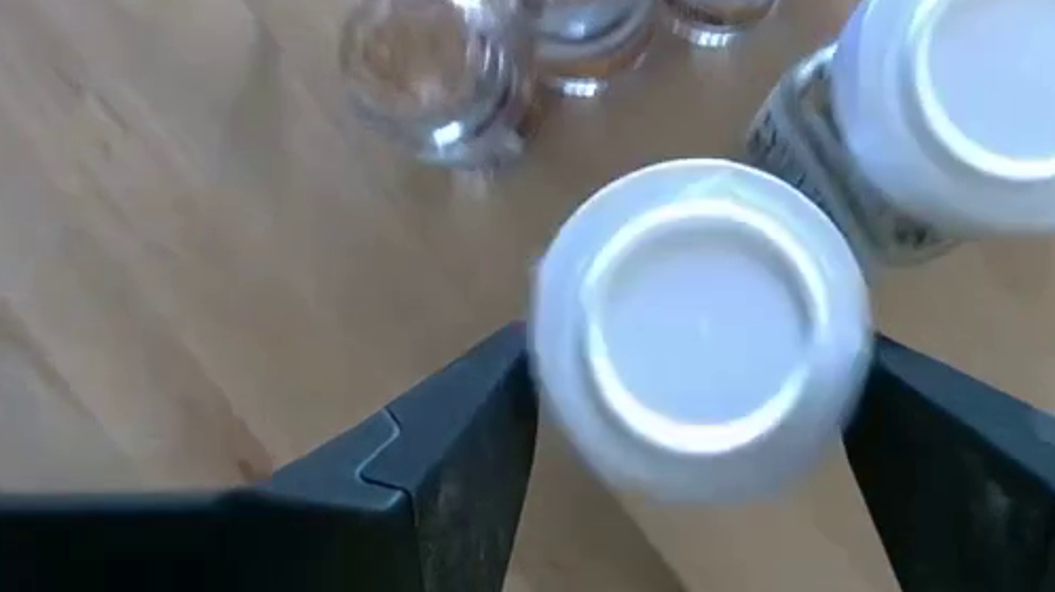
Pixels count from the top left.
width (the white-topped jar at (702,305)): 0.04 m
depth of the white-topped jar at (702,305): 0.08 m
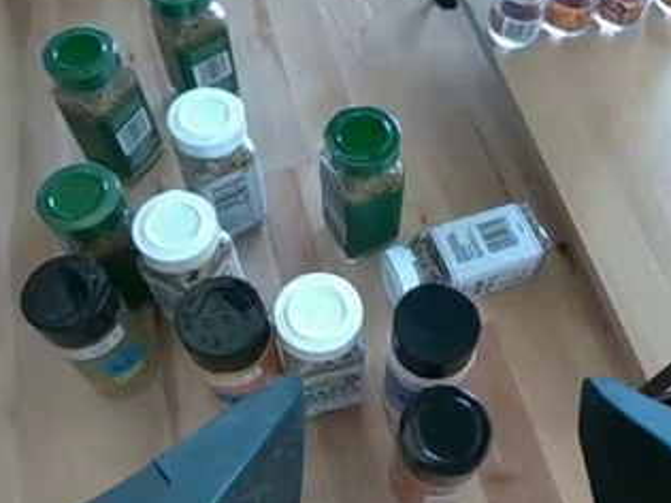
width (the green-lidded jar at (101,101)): 0.05 m
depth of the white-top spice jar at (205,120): 0.40 m
